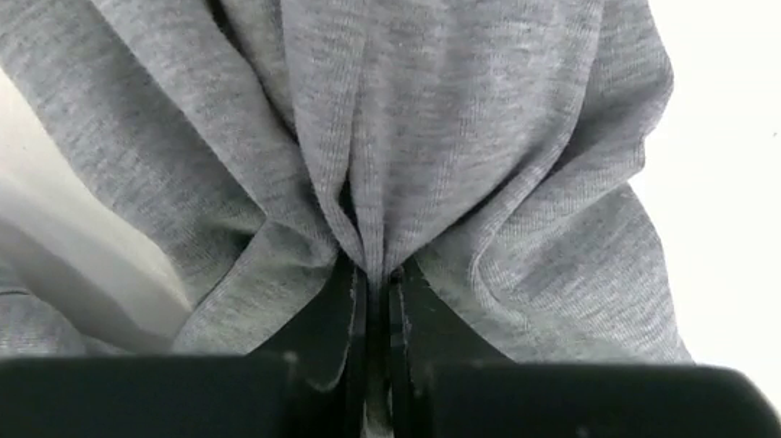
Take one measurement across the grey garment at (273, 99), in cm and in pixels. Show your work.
Real size: about 14.8 cm
Edges: (28, 99), (667, 99)
Apparent size = 667 - 28 = 639 px
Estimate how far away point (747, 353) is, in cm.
15.8
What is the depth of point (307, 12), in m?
0.116
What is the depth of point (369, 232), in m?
0.121
